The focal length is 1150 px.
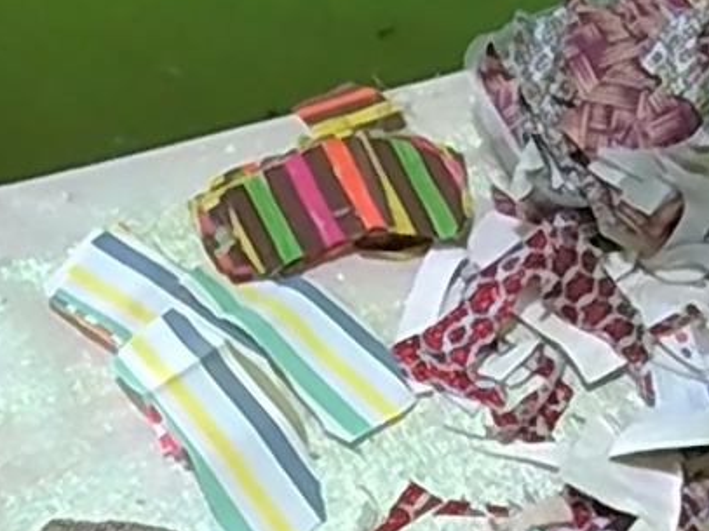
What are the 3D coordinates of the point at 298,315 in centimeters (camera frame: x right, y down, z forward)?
(-3.0, 2.7, 61.8)

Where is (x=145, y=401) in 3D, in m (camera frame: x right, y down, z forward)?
(-0.106, 0.069, 0.578)

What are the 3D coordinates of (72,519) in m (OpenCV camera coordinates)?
(-0.136, 0.122, 0.551)

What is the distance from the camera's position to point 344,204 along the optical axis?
633mm

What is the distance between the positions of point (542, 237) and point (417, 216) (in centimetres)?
6.9

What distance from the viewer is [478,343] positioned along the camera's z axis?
608 mm

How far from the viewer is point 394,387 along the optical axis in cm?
59.7

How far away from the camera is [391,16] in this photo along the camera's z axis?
100.7cm

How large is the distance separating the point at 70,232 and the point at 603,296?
0.295 metres

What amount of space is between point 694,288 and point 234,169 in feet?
0.867

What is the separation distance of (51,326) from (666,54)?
1.177 ft

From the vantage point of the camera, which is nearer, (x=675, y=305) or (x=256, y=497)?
(x=256, y=497)

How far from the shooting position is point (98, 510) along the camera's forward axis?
0.557 metres

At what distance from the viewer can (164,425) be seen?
0.579m

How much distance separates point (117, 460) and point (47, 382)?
0.197 feet

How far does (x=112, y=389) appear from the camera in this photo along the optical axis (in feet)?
1.933

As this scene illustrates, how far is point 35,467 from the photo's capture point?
1.878 ft

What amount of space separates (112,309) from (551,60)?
27.5cm

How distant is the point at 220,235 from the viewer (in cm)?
62.8

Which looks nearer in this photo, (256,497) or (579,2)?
(256,497)
